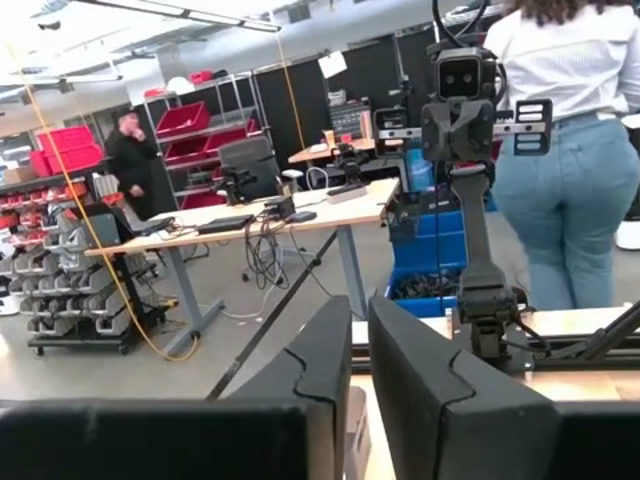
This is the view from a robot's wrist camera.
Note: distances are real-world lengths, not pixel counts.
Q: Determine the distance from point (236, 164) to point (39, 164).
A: Approx. 1.31 m.
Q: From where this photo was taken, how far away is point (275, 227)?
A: Approx. 2.14 m.
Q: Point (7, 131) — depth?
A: Approx. 5.03 m.
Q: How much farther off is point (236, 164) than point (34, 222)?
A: Approx. 0.54 m.
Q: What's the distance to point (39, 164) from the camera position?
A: Approx. 2.64 m.
